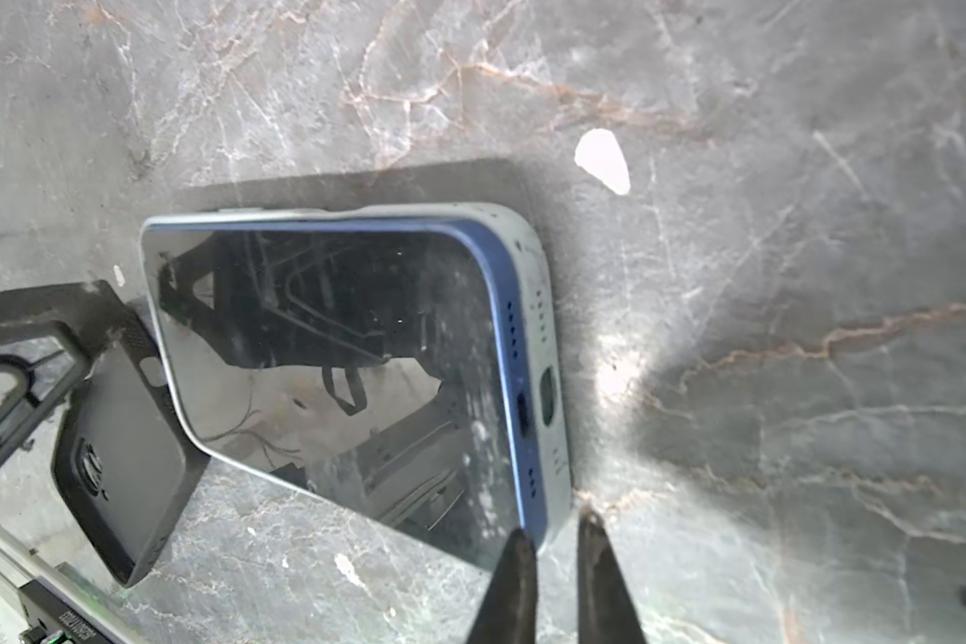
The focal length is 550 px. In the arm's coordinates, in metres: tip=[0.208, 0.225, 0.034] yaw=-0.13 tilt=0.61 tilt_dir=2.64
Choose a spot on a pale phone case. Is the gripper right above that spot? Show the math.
Pale phone case: at (554, 446)
Where the gripper would land: (612, 478)
Gap right in the image ≈ -0.012 m
Gap up in the image ≈ 0.007 m
Image right, in the arm's axes = (cos(yaw), sin(yaw)) = (cos(-0.13), sin(-0.13)) = (0.992, -0.130)
Image up, in the arm's axes = (-sin(yaw), cos(yaw)) = (0.130, 0.992)
Move = gap right × image right + gap up × image up = -0.012 × (0.992, -0.130) + 0.007 × (0.130, 0.992) = (-0.011, 0.009) m
Goal = tip + move = (0.208, 0.225) + (-0.011, 0.009) = (0.197, 0.234) m
Distance to move = √((-0.011)² + 0.009²) = 0.014 m
Lined up (within 0.02 m)? 0.014 < 0.02, so yes
